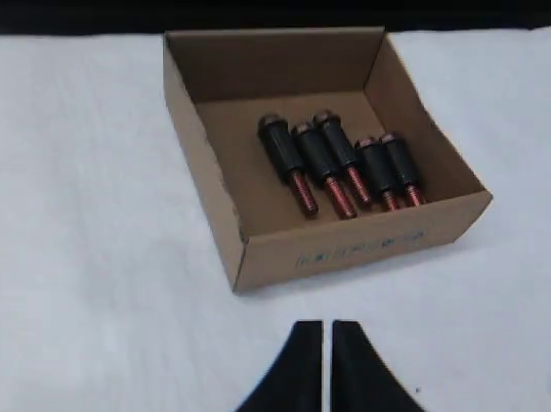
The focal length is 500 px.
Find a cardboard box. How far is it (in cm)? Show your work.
Position in the image: (226, 77)
Endpoints: (190, 167), (424, 109)
Span in the image = sqrt((424 - 190)**2 + (167 - 109)**2) = 241 px
True span ~ 16.8 cm
Distance = focal length * true span / span in the image = 500 * 16.8 / 241 = 34.9 cm
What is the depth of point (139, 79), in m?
0.38
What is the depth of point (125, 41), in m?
0.40
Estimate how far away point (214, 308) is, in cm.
30.1
